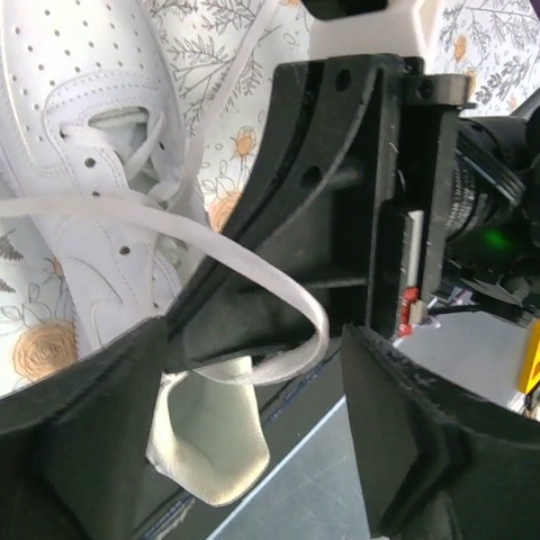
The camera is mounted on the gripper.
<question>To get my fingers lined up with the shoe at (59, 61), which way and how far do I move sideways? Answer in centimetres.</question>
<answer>Roughly 7.8 centimetres left.</answer>
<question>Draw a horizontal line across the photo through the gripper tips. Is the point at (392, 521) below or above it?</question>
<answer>The point at (392, 521) appears below the gripper tips in the photo.</answer>
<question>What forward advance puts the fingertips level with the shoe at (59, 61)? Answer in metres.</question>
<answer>Estimated 0.105 metres.</answer>
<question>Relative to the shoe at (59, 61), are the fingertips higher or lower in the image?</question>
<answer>The fingertips are lower in the image.</answer>
